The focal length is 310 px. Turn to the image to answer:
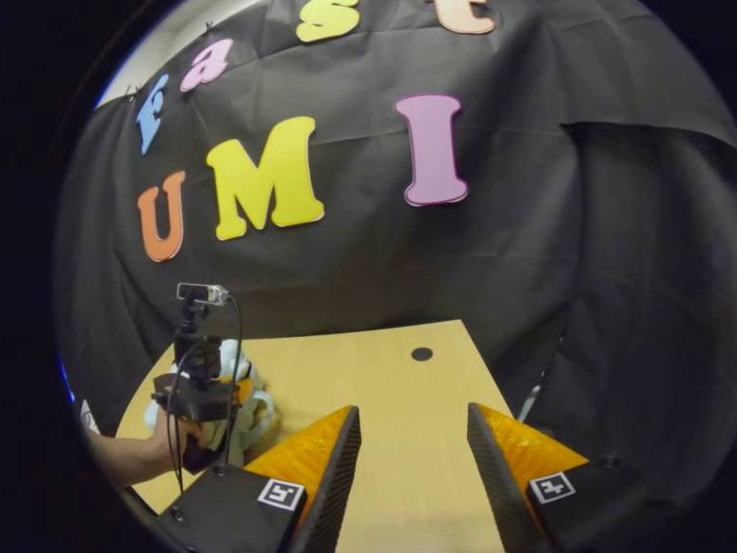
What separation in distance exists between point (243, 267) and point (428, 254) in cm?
50.7

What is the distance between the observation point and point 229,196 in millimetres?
748

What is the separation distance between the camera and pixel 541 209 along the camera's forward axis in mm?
741

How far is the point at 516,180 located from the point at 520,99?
27.4 cm

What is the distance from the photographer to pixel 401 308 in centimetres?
85.3

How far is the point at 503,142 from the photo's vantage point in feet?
2.24

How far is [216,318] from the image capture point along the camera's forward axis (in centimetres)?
87.5

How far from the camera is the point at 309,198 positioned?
2.448ft

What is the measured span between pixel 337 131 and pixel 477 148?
0.35 m

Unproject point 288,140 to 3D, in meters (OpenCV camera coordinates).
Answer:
(-0.207, -0.388, 0.691)

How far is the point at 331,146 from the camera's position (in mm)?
696

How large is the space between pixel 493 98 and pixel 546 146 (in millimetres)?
208

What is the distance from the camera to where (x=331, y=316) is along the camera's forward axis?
0.87 meters

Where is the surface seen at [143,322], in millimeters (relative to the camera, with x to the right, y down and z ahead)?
(-715, 132, 774)

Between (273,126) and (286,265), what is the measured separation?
41.9 cm

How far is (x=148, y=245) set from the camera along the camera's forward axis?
2.435 feet

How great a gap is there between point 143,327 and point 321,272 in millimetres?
621

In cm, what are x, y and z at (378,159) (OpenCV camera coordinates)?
(1.8, -32.3, 70.1)
